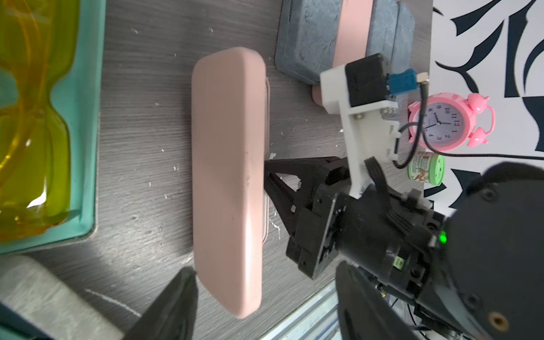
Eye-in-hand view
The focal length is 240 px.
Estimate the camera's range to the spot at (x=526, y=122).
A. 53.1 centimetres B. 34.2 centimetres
A
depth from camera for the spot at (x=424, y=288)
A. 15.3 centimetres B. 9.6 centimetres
A
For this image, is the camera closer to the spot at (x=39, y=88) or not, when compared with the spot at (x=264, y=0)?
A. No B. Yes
B
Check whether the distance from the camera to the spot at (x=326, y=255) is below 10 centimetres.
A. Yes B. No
B
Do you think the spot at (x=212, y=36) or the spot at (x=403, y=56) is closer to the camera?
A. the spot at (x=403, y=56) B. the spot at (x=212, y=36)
B
